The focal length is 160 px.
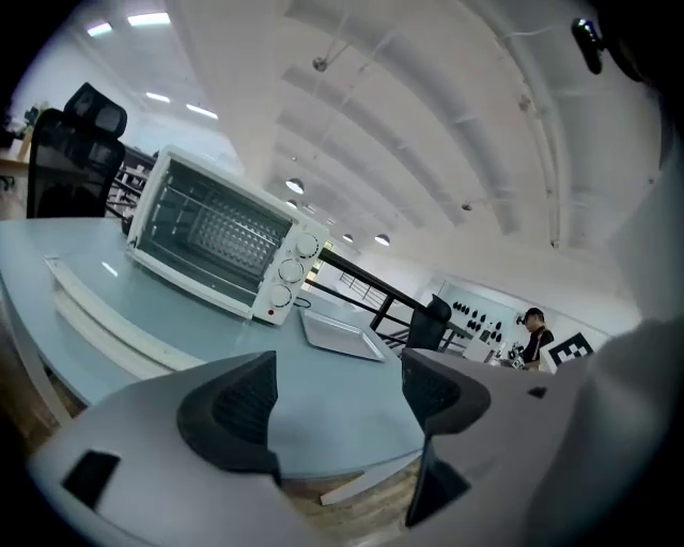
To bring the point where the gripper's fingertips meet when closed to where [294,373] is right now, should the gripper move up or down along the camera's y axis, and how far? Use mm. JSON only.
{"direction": "down", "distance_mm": 136}

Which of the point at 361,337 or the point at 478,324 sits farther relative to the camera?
the point at 478,324

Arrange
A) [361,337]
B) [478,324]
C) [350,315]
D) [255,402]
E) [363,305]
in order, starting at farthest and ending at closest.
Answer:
1. [478,324]
2. [363,305]
3. [350,315]
4. [361,337]
5. [255,402]

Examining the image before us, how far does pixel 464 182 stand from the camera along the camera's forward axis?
8.351ft

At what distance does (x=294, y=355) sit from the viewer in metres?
0.324

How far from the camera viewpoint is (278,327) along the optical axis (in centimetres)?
39.1

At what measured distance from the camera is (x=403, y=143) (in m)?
2.548

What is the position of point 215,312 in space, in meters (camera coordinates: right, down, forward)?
(-0.268, 0.083, 0.292)

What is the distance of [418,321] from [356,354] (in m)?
0.922

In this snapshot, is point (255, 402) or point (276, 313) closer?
point (255, 402)

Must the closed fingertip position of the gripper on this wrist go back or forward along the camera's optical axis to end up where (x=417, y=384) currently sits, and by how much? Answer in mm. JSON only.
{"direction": "back", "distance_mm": 42}

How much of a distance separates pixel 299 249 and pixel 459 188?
13.231 ft

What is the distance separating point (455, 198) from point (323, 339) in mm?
4259

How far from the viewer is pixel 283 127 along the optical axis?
306.0 cm

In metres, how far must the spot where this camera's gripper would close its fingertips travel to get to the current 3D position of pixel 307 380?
0.229

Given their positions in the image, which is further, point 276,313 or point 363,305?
point 363,305

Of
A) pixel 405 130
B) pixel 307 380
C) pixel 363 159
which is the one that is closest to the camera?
pixel 307 380

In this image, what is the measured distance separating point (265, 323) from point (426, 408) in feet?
1.300

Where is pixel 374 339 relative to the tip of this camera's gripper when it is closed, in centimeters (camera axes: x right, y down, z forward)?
(15.0, 24.7, 59.3)

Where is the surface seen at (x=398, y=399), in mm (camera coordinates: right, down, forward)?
(148, 320, 339)

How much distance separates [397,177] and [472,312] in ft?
15.385

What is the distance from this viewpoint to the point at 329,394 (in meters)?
0.262

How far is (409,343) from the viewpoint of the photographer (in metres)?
1.127

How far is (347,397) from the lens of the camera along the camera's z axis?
274 mm

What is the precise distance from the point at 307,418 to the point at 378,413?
0.162m

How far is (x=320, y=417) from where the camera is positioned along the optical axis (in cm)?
20.1

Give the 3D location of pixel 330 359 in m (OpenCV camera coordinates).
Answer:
(-0.024, 0.218, 0.382)
